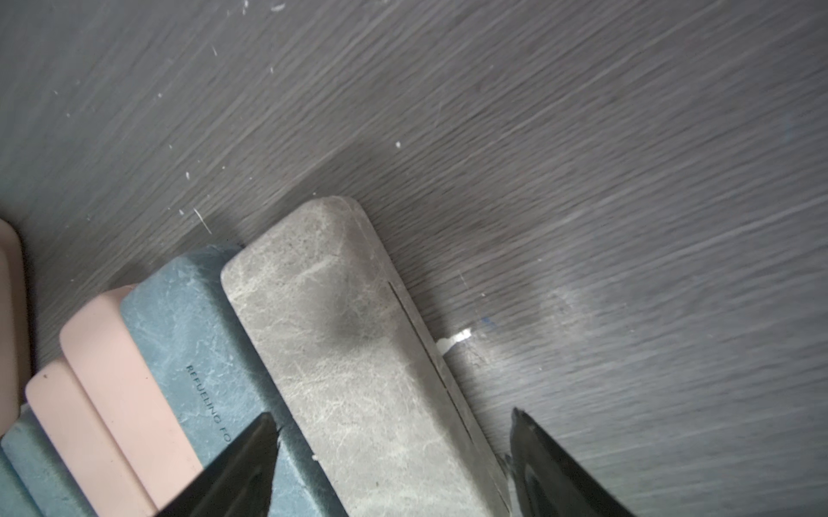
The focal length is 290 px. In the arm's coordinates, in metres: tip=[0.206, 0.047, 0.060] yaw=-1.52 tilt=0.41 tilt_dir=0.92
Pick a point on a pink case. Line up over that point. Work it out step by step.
Pink case: pixel (99, 347)
Going straight down, the gripper lands at: (418, 390)
Error right in the picture: about -0.193 m
Error up in the picture: about -0.013 m (measured parallel to the ground, though from here the point appears above the landing spot)
Picture right, in the arm's axes = (cos(yaw), sin(yaw)) = (cos(-1.52), sin(-1.52)) = (0.051, -0.999)
Picture up, in the arm's axes = (-sin(yaw), cos(yaw)) = (0.999, 0.051)
Move = error right * picture right + error up * picture up = -0.193 * (0.051, -0.999) + (-0.013) * (0.999, 0.051) = (-0.023, 0.192) m
Goal = tip + move = (0.206, 0.047) + (-0.023, 0.192) = (0.183, 0.239) m
Length of the move = sqrt((-0.023)^2 + 0.192^2) = 0.193 m
Lined up already (within 0.02 m)? 0.193 >= 0.02, so no
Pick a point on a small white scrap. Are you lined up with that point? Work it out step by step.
Small white scrap: pixel (444, 343)
Going straight down, the gripper lands at: (418, 390)
Error right in the picture: about 0.004 m
Error up in the picture: about 0.003 m
Picture right, in the arm's axes = (cos(yaw), sin(yaw)) = (cos(-1.52), sin(-1.52)) = (0.051, -0.999)
Picture up, in the arm's axes = (-sin(yaw), cos(yaw)) = (0.999, 0.051)
Move = error right * picture right + error up * picture up = 0.004 * (0.051, -0.999) + 0.003 * (0.999, 0.051) = (0.003, -0.004) m
Goal = tip + move = (0.206, 0.047) + (0.003, -0.004) = (0.209, 0.043) m
Length of the move = sqrt(0.003^2 + (-0.004)^2) = 0.005 m
Lined up (within 0.02 m)? 0.005 < 0.02, so yes
